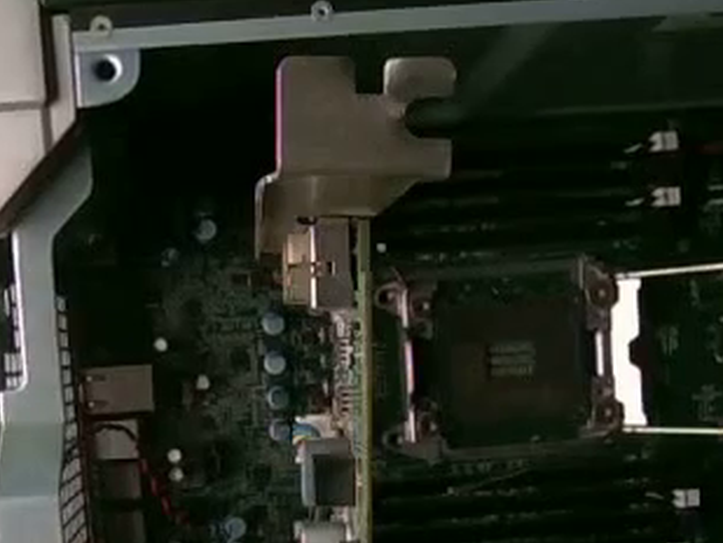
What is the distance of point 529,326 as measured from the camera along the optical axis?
0.368 meters

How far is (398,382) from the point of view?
14.21 inches

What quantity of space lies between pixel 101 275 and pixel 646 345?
213 mm

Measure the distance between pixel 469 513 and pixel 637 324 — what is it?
9.7 centimetres

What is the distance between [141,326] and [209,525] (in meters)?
0.082

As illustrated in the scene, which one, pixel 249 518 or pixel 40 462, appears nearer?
pixel 40 462

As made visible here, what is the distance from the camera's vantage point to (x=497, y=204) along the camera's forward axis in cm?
37.0

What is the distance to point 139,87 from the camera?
22.2 centimetres

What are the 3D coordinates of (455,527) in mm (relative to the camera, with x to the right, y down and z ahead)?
(37, 100, 357)

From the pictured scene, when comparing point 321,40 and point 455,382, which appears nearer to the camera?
point 321,40

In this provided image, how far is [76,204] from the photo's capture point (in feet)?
0.729

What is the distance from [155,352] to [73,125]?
0.153 metres

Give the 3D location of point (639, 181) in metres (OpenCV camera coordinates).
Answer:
(0.106, -0.033, 0.372)

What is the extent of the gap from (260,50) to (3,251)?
0.257 ft

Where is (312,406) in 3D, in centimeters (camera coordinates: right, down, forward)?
(-1.9, 5.3, 35.6)

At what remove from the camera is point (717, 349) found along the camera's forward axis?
14.91 inches

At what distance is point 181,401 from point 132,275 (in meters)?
0.052

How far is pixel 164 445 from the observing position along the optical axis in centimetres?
34.6

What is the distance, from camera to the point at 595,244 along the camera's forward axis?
0.374 metres

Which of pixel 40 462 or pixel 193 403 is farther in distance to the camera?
pixel 193 403

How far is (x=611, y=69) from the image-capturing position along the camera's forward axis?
0.310 m
